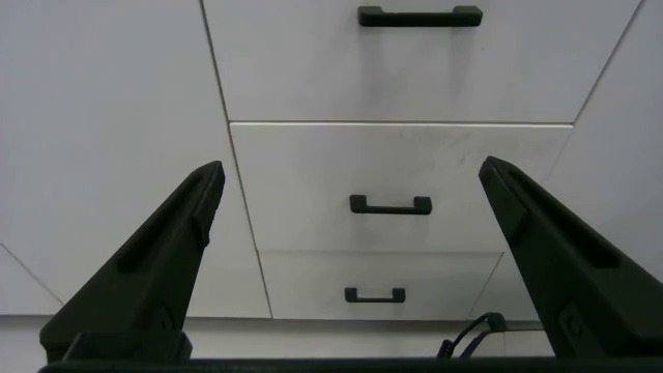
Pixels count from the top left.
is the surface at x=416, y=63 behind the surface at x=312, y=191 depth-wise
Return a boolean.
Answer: False
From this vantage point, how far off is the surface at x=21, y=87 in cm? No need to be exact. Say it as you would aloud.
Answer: Thirty-three centimetres
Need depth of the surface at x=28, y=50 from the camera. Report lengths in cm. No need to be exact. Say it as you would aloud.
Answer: Thirty-one centimetres
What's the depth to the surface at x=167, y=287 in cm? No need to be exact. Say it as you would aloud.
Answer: Eight centimetres
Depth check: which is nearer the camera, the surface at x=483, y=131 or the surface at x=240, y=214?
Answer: The surface at x=483, y=131
